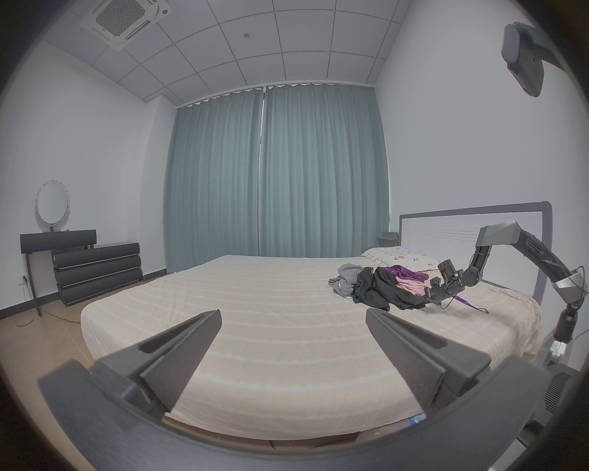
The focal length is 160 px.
The distance from the camera to pixel (396,166) is 1.6 m.
The distance separating pixel (315,135) and pixel (171,164) is roughly 2.2 m.
The camera sees pixel (225,210) at a depth of 2.0 m.
distance from pixel (175,238) to pixel (396,166) is roughly 3.2 m
The range from the camera to pixel (315,135) is 1.9 m.
